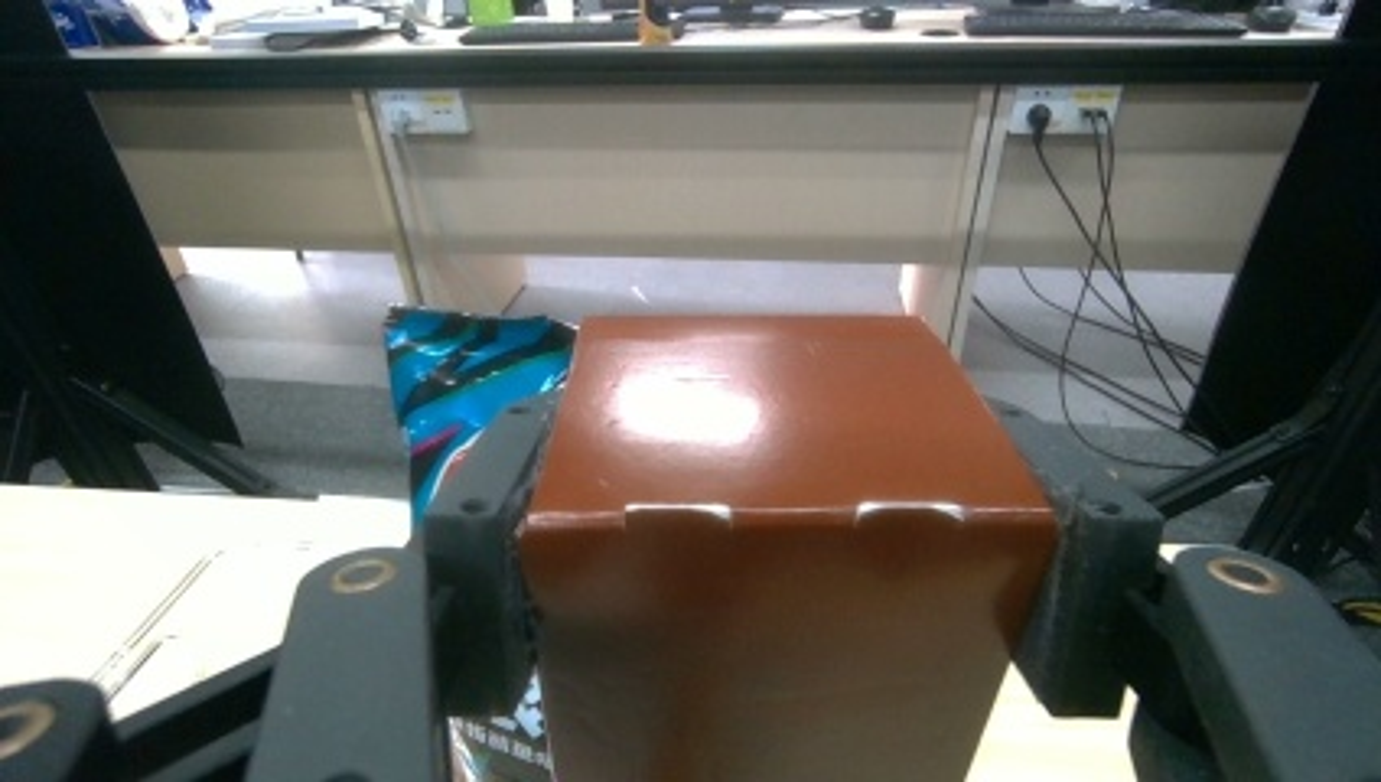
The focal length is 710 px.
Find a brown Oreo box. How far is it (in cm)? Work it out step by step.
Position in the image: (789, 532)
Edge pixels: (522, 549), (1050, 549)
Apparent size = 1050 - 522 = 528 px
Actual size: about 5.4 cm
Depth = focal length * actual size / apparent size = 710 * 5.4 / 528 = 7.3 cm
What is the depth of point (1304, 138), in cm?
86.5
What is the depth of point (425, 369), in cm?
20.1
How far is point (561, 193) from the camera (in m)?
1.420
